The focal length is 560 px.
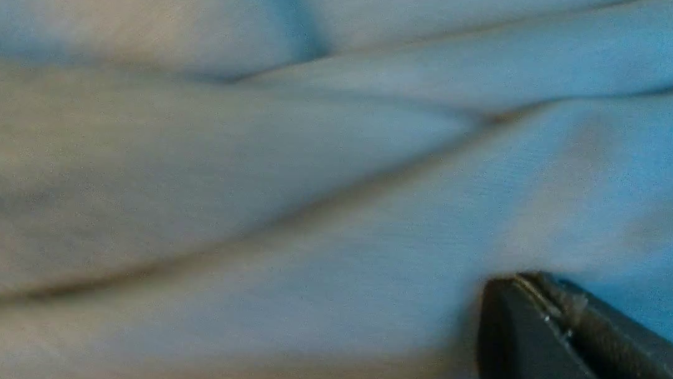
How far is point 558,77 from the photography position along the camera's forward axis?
122 mm

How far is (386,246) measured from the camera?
0.366 feet

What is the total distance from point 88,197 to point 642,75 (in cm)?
11.8

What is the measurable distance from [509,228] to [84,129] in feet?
0.28

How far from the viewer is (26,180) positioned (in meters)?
0.09

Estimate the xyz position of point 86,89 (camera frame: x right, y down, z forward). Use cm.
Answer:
(-4.2, -1.7, 9.3)

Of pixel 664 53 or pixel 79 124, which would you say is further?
pixel 664 53

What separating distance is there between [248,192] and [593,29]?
8.2cm

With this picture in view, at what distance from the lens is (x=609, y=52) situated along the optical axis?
0.12 meters

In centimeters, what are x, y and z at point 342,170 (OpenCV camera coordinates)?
(0.1, -0.4, 11.0)

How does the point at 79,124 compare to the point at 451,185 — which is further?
the point at 451,185

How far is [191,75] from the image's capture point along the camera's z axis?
0.332ft

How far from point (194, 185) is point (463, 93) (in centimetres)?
5.8

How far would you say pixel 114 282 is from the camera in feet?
0.33

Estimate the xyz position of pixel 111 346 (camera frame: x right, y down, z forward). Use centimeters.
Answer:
(-4.0, 2.8, 9.8)

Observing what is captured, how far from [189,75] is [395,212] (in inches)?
1.85

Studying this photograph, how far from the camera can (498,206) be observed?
11.8 centimetres

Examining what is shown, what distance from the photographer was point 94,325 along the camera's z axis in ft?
0.32

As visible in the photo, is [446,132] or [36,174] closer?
[36,174]

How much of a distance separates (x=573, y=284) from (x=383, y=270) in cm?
3.8

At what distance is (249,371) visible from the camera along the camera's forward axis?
0.354ft
